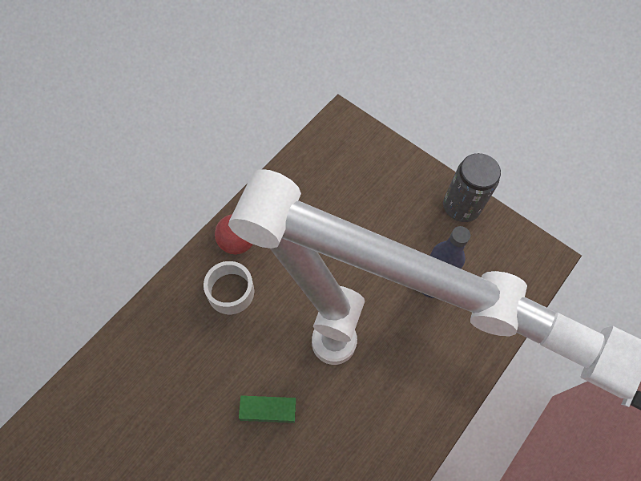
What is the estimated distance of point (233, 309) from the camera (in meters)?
1.080

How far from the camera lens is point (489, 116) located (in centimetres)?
224.4

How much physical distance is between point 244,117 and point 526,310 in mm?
1650

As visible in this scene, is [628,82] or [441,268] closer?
[441,268]

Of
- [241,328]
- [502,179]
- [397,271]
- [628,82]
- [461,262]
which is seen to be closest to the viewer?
[397,271]

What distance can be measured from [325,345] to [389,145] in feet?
1.602

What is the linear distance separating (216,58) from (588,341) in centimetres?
196.2

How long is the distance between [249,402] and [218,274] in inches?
10.00

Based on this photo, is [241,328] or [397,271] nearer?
[397,271]

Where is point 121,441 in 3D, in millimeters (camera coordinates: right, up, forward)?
(-348, -351, 1007)

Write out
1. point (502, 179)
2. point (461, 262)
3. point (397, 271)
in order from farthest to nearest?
point (502, 179) > point (461, 262) > point (397, 271)

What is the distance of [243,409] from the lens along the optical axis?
1.007 meters

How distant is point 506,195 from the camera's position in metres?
2.100

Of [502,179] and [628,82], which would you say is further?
[628,82]

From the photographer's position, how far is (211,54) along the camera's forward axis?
2339 mm

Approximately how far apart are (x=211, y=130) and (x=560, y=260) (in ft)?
4.699

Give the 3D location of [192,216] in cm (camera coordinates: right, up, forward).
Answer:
(-45.1, 8.3, 203.1)

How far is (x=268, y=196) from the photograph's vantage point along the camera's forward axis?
25.43 inches

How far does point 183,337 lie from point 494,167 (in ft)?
2.198

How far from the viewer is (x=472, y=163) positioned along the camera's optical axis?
1.091 meters

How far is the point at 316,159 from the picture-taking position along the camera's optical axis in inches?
49.49

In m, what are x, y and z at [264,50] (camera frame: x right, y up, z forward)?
(-0.228, 0.779, 2.355)

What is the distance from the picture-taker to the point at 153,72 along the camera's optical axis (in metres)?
2.293
